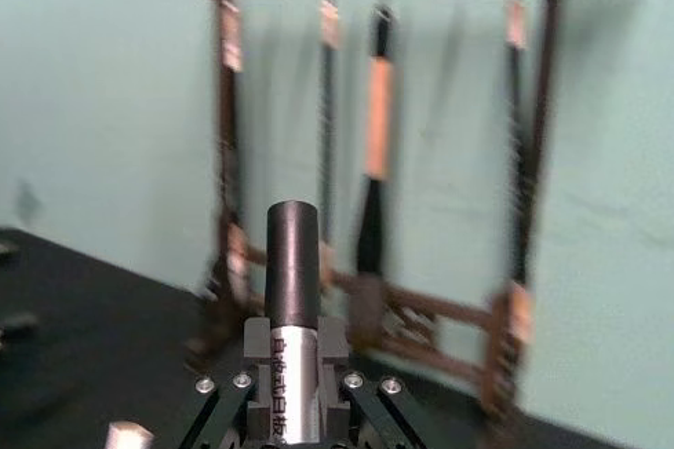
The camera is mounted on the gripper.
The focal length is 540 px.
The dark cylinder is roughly 1.5 cm across.
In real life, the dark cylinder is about 3.9 cm long.
